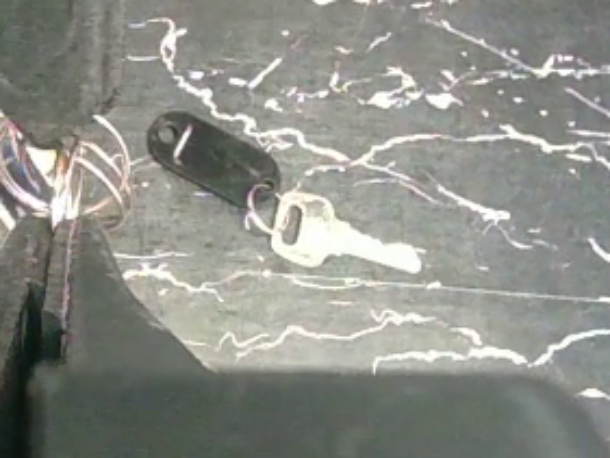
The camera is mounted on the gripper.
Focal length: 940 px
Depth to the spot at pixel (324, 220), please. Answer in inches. 13.2 inches
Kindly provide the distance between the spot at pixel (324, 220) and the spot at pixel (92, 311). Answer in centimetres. 23.9 centimetres
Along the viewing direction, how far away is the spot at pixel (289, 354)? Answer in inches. 12.7 inches
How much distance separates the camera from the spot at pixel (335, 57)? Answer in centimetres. 35.5 centimetres
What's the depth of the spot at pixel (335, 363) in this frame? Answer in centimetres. 32.7 centimetres
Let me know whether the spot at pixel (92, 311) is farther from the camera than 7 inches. no
